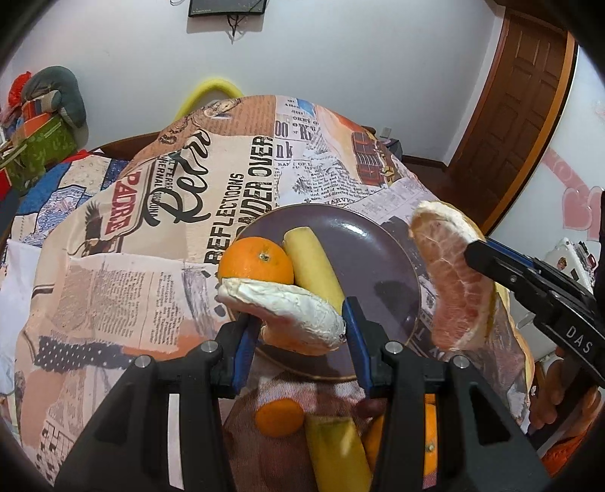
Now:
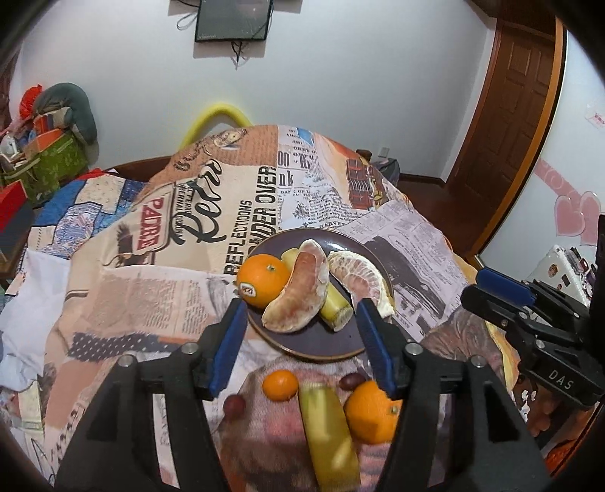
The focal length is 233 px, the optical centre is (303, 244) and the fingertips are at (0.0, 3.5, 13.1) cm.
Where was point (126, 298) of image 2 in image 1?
[88, 296]
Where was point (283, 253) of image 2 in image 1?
[281, 235]
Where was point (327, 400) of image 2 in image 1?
[343, 438]
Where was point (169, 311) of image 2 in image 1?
[134, 313]
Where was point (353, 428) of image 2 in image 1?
[371, 461]
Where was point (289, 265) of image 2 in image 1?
[289, 251]
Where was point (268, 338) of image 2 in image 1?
[261, 352]
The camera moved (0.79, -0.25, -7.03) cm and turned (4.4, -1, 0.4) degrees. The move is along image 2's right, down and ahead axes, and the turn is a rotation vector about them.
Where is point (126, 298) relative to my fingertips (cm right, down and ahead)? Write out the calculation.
In image 1: (88, 296)
Lens distortion: too large to triangulate
Depth ≈ 22.7 cm
Right of the camera ≈ -22.6 cm
Down from the camera ≈ 6.9 cm
Offset = (right, down, depth) - fingertips = (-22.6, 6.9, 22.7) - (0.0, 3.5, 13.1) = (-22.6, 3.4, 9.6) cm
Between the fingers? no
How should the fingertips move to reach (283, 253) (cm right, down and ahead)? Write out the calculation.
In image 1: (281, 235)
Lens distortion: small
Without the rotation = (281, 235) rotated by (-4.4, 1, -0.4) degrees = (285, 253)
Disparity in x = 285 - 283 = 2 px, too small to triangulate
Depth ≈ 28.8 cm
Right of the camera = (x - centre x) · depth / focal length = (283 - 303) · 28.8 / 233 = -2.5 cm
Down from the camera = (y - centre y) · depth / focal length = (253 - 244) · 28.8 / 233 = 1.1 cm
Offset = (right, down, depth) - fingertips = (-2.5, 1.1, 28.8) - (0.0, 3.5, 13.1) = (-2.5, -2.4, 15.7) cm
Between the fingers? no
